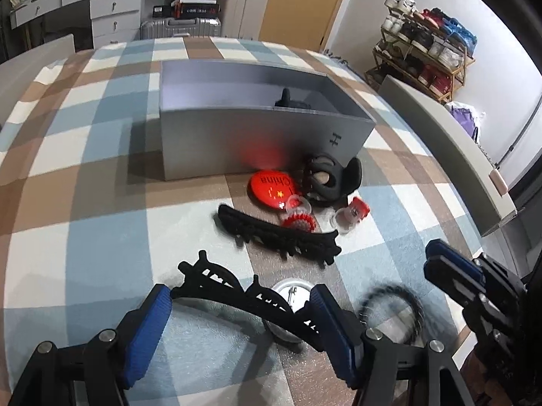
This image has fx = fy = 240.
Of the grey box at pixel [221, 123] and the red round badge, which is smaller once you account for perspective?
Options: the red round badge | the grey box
the red round badge
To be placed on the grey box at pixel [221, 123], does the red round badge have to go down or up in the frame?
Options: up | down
up
